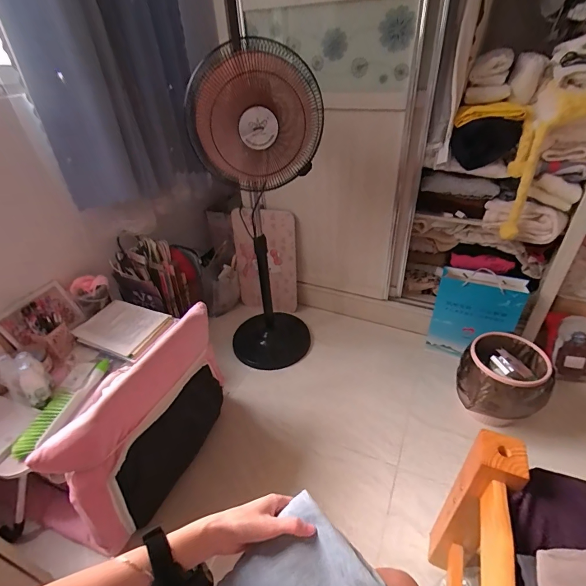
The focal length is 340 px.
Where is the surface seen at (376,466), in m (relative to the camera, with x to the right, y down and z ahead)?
(0.251, 0.519, 1.022)

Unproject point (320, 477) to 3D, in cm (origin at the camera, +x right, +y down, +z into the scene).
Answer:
(8.1, 54.7, 101.2)

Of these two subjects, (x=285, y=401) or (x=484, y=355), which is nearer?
(x=484, y=355)

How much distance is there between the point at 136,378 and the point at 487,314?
1090mm

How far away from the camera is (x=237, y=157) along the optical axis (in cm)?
105.7

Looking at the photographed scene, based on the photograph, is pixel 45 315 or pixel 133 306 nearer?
pixel 45 315

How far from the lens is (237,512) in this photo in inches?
16.46

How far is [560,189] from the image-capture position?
1014 millimetres

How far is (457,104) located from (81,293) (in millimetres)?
1385

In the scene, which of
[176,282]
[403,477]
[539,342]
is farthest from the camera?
[176,282]

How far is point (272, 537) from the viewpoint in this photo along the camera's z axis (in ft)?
1.33

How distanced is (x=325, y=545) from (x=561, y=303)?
1.24 meters

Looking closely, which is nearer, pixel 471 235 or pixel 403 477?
pixel 403 477

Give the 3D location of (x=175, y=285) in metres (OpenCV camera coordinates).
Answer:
(-0.487, -0.030, 1.435)

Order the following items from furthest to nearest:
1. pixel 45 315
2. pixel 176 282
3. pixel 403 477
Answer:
pixel 176 282 → pixel 45 315 → pixel 403 477

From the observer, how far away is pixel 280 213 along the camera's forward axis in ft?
4.72

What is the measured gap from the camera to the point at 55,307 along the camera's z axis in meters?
1.20

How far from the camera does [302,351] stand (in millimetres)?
1389

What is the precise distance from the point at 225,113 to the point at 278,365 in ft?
2.91

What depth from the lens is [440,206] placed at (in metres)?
1.23

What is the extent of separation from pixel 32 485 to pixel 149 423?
499 mm

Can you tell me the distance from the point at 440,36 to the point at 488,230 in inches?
23.86

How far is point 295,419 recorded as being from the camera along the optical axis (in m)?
1.15
